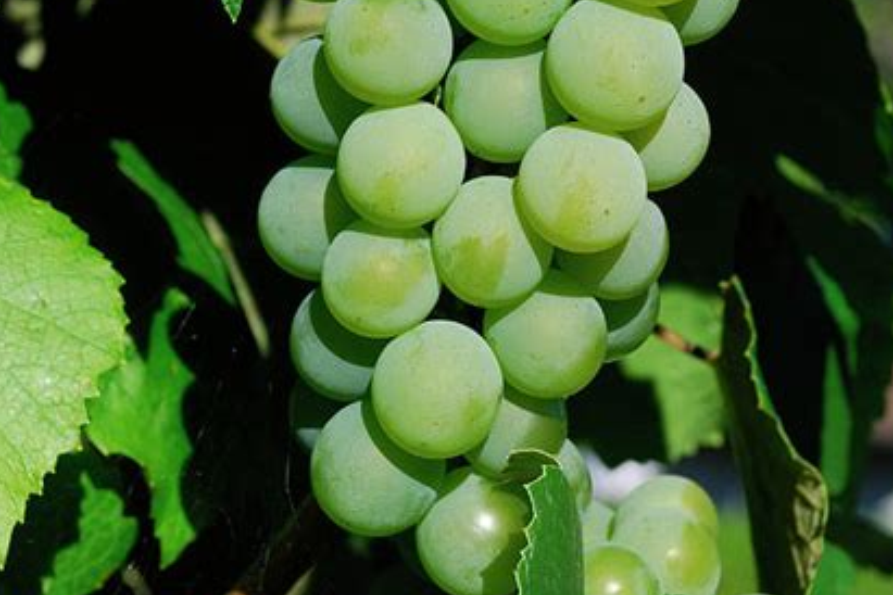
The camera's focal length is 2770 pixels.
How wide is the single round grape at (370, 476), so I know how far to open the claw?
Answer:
2 centimeters
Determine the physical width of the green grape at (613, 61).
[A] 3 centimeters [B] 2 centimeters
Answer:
B
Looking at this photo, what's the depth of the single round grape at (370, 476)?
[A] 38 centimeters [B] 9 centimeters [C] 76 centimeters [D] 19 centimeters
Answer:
A
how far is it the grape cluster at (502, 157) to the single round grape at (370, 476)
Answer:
5 centimeters
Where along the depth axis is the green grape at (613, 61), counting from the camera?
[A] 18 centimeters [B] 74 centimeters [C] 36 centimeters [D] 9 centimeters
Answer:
C
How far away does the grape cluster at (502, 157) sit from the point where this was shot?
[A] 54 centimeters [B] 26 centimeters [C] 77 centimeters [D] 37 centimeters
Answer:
D
